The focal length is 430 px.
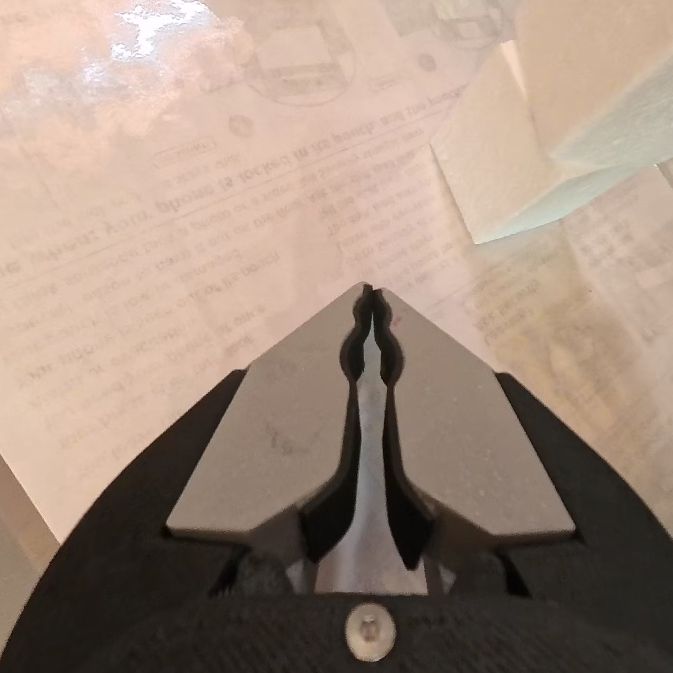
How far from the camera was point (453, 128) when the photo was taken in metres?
0.15

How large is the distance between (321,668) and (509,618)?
0.074 ft

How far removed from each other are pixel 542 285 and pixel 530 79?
8.2cm

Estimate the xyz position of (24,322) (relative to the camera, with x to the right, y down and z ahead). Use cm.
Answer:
(-8.4, -0.4, 12.5)

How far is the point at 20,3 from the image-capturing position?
0.454ft

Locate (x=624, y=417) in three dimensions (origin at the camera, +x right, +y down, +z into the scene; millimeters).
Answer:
(123, 35, 170)

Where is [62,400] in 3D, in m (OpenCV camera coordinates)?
(-0.074, 0.018, 0.124)

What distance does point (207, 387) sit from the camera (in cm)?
13.4

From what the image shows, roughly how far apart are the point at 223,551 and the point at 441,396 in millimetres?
49

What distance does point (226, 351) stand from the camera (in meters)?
0.14

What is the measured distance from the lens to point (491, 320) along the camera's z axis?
0.535 feet

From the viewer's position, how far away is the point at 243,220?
0.478 feet

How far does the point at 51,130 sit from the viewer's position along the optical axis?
0.442 ft

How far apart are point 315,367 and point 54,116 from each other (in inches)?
4.47

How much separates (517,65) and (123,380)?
0.476 ft

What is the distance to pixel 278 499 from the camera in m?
0.07

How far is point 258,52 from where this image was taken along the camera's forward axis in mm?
157

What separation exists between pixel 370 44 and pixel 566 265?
122mm
